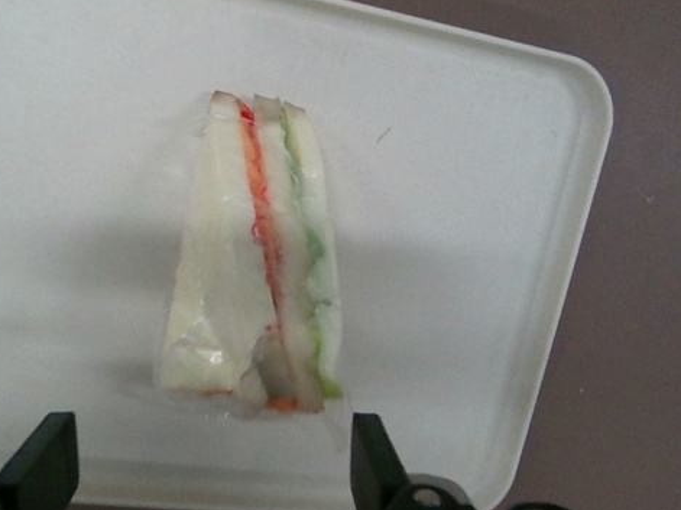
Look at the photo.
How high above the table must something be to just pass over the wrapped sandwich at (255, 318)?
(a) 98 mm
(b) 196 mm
a
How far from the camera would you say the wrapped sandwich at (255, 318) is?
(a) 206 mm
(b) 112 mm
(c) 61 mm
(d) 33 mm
a
